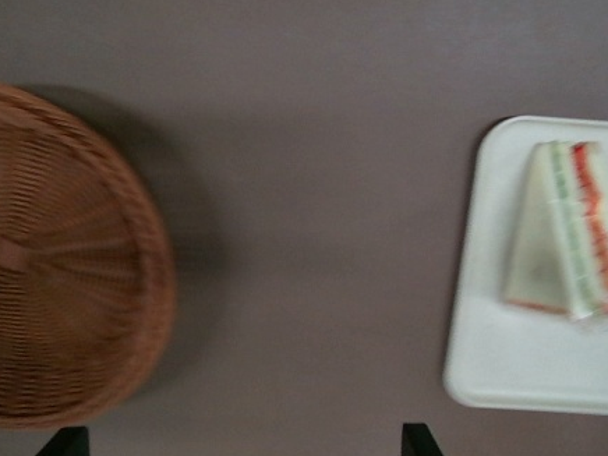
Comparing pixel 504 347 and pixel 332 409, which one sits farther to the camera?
pixel 332 409

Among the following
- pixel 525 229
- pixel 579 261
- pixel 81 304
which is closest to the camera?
pixel 579 261

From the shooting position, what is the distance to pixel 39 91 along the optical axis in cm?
43.9

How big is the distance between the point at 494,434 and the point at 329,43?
389 mm

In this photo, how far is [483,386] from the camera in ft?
1.622

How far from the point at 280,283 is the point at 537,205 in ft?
0.745

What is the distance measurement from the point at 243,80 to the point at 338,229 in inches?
5.70

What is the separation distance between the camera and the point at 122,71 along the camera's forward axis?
43.2 cm

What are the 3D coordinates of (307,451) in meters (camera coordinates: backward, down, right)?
(-0.528, 0.217, 0.004)

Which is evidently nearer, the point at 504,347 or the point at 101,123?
the point at 101,123

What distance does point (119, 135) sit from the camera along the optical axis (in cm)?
44.6

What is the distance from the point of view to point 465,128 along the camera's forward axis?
43.1cm

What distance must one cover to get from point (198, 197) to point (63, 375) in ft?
0.666

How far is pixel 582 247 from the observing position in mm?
365

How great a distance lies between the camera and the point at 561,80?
416mm

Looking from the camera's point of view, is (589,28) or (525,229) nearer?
(589,28)

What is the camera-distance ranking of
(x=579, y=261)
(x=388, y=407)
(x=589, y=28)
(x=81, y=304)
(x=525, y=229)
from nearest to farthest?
(x=579, y=261) < (x=589, y=28) < (x=525, y=229) < (x=81, y=304) < (x=388, y=407)

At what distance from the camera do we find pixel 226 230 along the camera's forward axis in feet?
1.528

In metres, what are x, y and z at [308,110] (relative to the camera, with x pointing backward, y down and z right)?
(-0.434, -0.094, 0.004)

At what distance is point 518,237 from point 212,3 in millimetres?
311

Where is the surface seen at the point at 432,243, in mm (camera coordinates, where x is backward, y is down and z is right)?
(-460, 13, 111)

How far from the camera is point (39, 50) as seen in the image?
0.430m

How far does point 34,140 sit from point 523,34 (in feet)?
1.290
